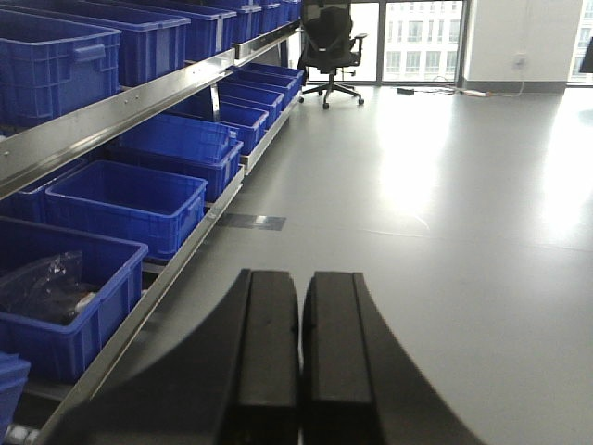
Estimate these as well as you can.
<question>Point <451, 206> or the plastic bag near <46, 287>: which one is nearer the camera?</question>
<answer>the plastic bag near <46, 287></answer>
<question>From where this photo was taken, how far away is point <53, 82> (m)?</question>
<answer>0.83 metres</answer>
<question>How far away from the viewer does point <531, 170> sit (m)?</question>
<answer>3.02 metres</answer>
<question>Identify whichever of point <536, 293> and point <333, 430> lies farther from the camera.</question>
<answer>point <536, 293></answer>
<question>Check the photo: how much farther is point <536, 254> than point <103, 348> (m)?</question>
<answer>0.95 metres</answer>
